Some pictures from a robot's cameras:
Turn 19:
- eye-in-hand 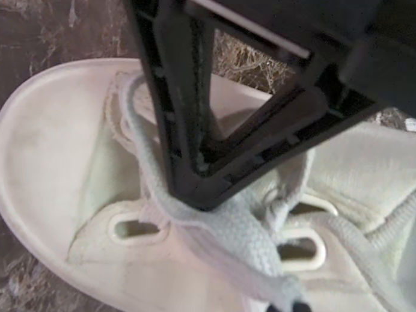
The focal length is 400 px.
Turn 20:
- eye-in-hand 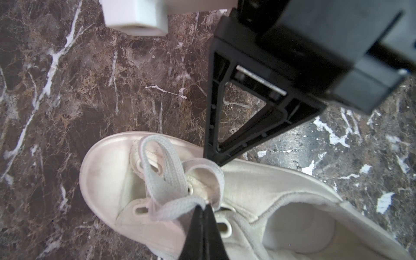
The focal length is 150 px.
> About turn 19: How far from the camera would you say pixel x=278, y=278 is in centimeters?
It's 12.2 cm away.
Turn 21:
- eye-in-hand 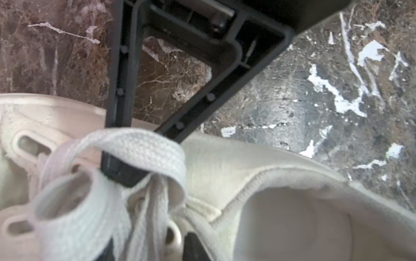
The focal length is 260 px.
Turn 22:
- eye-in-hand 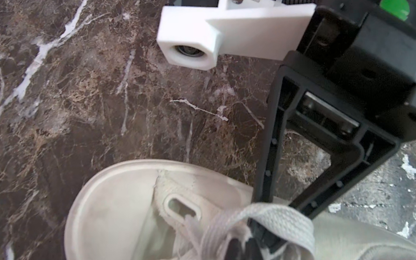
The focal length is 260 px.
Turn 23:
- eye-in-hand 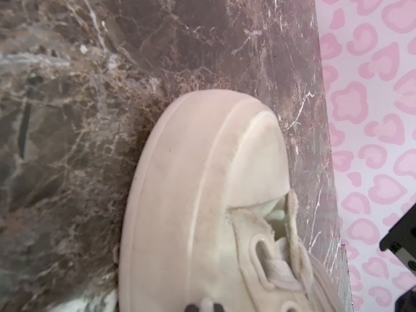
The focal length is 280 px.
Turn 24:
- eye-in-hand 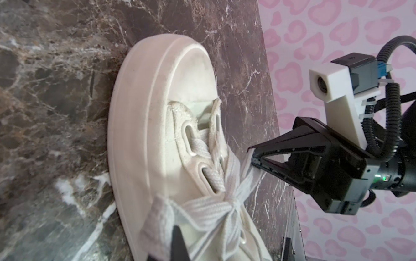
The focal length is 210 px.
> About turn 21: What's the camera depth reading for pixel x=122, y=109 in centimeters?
It's 9.5 cm away.
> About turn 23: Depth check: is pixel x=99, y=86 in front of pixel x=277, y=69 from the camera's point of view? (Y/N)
Y
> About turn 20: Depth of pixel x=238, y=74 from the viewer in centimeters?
7.6 cm from the camera.
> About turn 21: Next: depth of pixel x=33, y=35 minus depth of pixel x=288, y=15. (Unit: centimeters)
7.8 cm more distance.
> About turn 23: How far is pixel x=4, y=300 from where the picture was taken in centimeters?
Its depth is about 7.9 cm.
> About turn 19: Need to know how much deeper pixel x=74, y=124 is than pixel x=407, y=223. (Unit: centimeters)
That's about 5.1 cm.
